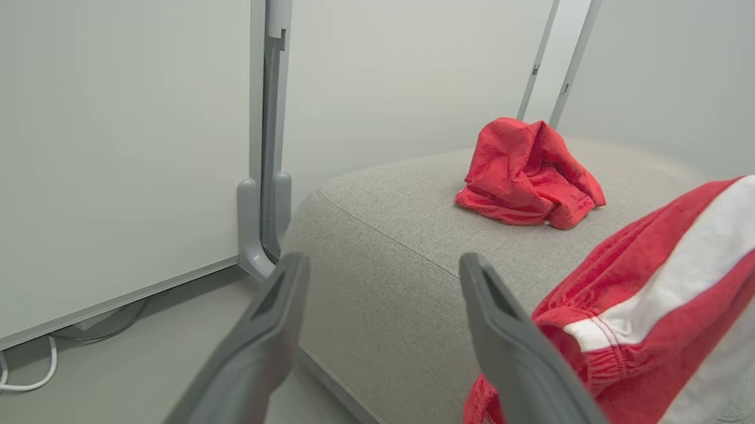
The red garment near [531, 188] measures 11.0 cm across.
